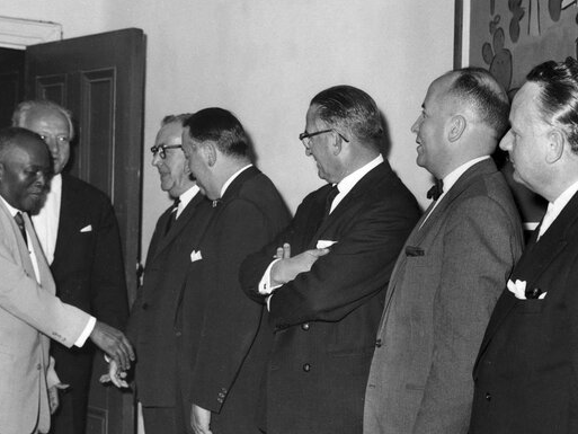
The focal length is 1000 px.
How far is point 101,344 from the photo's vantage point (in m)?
3.86

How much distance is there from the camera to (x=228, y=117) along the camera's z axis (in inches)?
146

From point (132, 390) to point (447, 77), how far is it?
2508 mm

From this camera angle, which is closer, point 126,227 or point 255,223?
point 255,223

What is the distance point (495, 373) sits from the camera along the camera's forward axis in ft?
7.15

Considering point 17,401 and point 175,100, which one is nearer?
point 17,401

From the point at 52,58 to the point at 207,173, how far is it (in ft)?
6.41

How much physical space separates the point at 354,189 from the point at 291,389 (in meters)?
0.63

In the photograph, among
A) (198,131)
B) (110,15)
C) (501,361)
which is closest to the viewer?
(501,361)

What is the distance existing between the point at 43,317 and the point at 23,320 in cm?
8

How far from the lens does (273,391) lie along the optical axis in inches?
118

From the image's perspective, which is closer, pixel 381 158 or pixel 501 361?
pixel 501 361

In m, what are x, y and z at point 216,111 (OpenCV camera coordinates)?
(-0.27, -0.39, 3.73)

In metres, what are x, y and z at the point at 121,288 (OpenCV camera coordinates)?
(-0.74, 0.31, 4.45)

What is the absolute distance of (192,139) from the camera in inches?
145

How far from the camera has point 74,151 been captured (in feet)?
17.0

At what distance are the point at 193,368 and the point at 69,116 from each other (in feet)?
5.65

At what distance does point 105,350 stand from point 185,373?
443mm

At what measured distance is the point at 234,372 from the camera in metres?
3.37

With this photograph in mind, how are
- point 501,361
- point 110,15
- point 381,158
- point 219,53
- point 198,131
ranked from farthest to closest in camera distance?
1. point 110,15
2. point 219,53
3. point 198,131
4. point 381,158
5. point 501,361

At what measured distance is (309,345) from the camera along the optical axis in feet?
9.66

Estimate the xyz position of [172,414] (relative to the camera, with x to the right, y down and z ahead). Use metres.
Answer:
(-0.43, 0.74, 3.76)

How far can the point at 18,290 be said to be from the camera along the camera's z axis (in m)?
3.55
